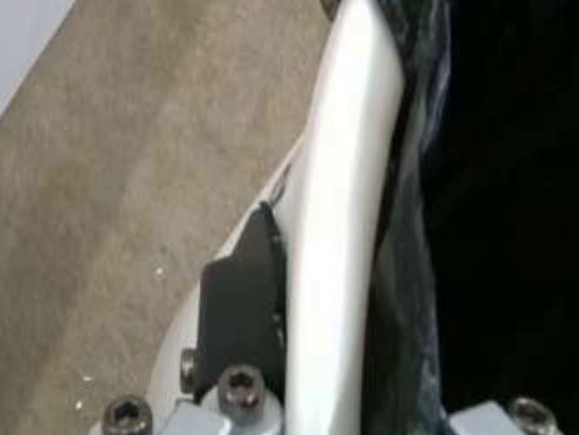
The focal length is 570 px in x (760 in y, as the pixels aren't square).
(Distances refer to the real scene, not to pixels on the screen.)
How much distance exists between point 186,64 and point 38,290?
31.2cm

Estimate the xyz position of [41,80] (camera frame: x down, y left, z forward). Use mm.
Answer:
(-117, 280, 631)

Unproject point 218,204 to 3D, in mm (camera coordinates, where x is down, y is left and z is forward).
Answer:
(-12, 85, 679)

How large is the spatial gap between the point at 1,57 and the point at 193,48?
27.8cm

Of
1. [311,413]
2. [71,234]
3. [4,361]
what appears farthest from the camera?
[71,234]

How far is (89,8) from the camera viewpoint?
0.71 meters

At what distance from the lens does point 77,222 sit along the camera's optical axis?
1.918ft

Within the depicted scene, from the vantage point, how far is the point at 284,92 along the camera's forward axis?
808 mm

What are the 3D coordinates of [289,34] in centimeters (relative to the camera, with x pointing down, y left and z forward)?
(-20.2, 0.2, 86.3)

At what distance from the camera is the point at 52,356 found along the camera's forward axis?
51.7 cm

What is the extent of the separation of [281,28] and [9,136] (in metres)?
0.42

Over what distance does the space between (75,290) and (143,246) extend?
85mm

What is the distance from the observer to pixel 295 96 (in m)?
0.81

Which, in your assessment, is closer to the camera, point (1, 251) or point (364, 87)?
point (364, 87)

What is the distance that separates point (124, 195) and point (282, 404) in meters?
0.55

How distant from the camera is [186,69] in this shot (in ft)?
2.44

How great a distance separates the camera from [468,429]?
0.09 meters

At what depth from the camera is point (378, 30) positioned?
0.11 m

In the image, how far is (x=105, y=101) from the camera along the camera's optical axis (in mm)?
663

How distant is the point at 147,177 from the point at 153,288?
0.11m

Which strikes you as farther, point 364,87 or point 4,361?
point 4,361

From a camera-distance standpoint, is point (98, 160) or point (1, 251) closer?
point (1, 251)

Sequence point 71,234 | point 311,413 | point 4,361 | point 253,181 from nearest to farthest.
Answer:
1. point 311,413
2. point 4,361
3. point 71,234
4. point 253,181
